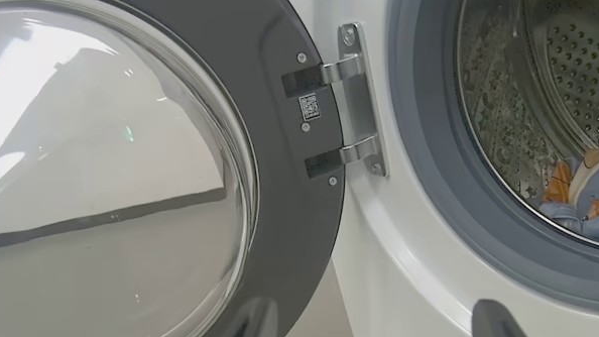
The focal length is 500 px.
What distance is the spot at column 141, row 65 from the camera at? approx. 35.2 centimeters
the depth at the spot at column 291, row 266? approx. 44.3 centimeters
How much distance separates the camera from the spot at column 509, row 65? approx. 60.7 centimeters
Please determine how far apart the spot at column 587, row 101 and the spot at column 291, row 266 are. approx. 42.2 centimeters
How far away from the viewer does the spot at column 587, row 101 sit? approx. 57.9 centimeters
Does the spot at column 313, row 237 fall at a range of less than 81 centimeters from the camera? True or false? true
